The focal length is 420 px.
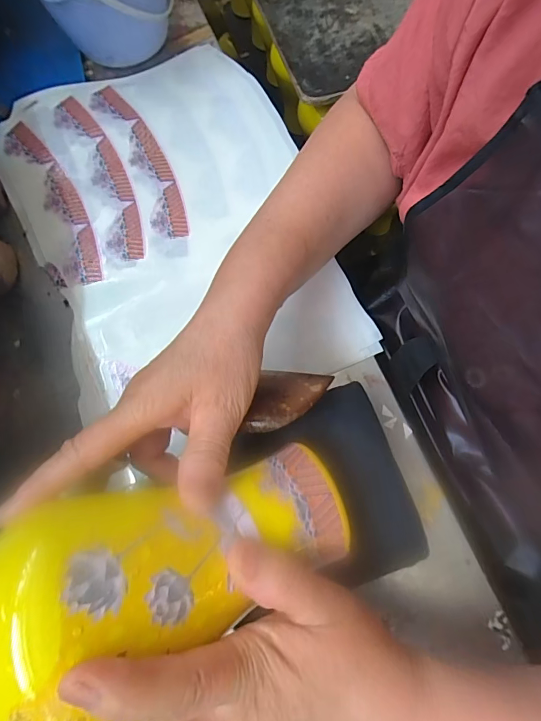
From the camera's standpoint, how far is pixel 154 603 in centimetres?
18.3

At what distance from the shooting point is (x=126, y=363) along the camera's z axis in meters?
0.361

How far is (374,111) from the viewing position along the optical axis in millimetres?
282

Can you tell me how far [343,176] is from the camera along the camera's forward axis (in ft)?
0.929

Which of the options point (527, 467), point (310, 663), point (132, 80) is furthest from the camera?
point (132, 80)

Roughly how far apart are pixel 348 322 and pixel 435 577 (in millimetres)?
204

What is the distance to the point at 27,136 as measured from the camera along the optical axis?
1.383ft

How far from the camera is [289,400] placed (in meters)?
0.255

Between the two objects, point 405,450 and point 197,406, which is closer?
point 197,406

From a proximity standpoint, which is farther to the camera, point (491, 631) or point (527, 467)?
point (491, 631)

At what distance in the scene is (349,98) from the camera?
307 mm

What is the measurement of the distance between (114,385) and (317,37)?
55.1cm

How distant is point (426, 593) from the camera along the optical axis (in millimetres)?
317

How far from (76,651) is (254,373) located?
136 mm

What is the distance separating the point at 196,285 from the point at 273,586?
0.250 metres

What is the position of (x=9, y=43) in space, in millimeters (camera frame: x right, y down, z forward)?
(-312, -382, 478)

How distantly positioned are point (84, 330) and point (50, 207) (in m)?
0.142

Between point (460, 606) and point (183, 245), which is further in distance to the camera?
point (183, 245)

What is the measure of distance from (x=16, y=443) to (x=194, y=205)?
0.258m

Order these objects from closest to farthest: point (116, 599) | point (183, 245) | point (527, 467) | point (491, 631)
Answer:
1. point (116, 599)
2. point (527, 467)
3. point (491, 631)
4. point (183, 245)

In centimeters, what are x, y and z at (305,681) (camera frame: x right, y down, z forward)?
(1.6, 14.0, 19.9)

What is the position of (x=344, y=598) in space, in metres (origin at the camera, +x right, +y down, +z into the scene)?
(0.037, 0.114, 0.214)

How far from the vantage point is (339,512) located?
231mm
